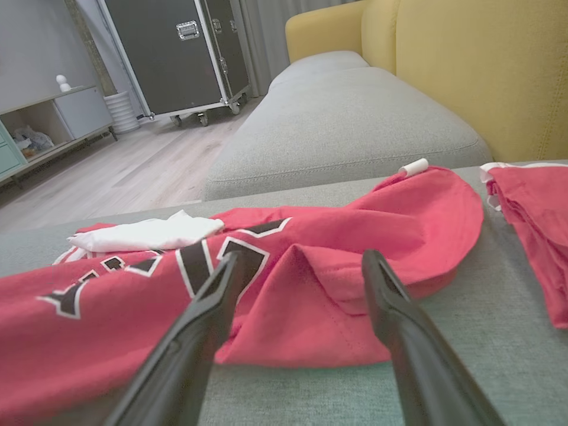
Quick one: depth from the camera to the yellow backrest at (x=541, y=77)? 413 mm.
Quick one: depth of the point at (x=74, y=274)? 215 mm.
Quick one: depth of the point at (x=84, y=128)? 2467 mm.
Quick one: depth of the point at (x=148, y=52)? 2368 mm.
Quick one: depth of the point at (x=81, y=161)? 2442 mm.
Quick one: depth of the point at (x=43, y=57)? 2543 mm.
